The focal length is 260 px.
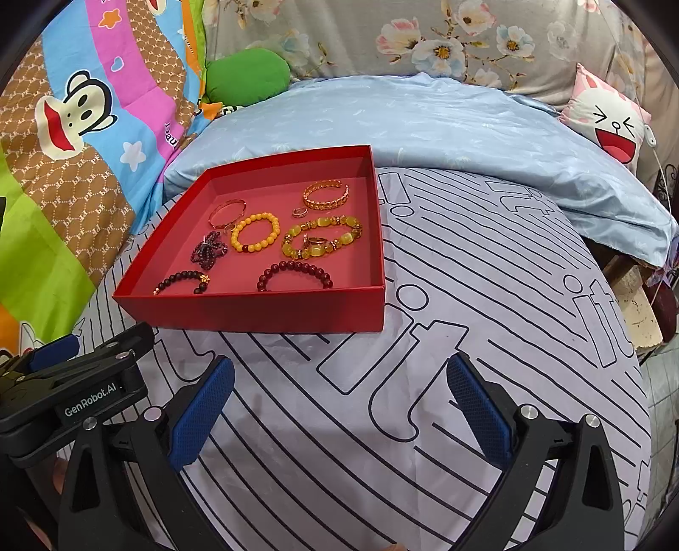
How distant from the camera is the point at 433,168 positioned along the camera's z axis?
1.119 feet

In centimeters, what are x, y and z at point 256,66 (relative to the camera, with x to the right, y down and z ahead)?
(-31.8, -82.3, 69.3)

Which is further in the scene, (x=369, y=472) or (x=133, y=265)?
(x=133, y=265)

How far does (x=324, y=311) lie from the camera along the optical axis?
0.541 ft

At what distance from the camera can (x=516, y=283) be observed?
7.76 inches

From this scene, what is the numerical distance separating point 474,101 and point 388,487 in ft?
2.993

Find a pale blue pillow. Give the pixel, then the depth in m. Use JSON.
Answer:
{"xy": [425, 127], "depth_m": 0.389}

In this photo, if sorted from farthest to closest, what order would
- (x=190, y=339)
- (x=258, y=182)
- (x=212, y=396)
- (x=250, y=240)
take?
(x=258, y=182) → (x=250, y=240) → (x=190, y=339) → (x=212, y=396)

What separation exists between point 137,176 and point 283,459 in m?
0.498

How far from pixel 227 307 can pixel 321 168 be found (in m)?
0.239

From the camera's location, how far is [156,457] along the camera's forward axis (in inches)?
1.67

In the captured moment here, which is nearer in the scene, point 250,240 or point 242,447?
point 242,447

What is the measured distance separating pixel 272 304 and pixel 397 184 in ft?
0.780

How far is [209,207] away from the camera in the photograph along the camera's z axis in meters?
0.338

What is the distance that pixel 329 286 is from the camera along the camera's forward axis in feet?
0.691

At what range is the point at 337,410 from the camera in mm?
153

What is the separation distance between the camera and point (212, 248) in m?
0.250

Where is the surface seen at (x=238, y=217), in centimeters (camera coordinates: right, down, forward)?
(-12.7, -8.4, 30.2)
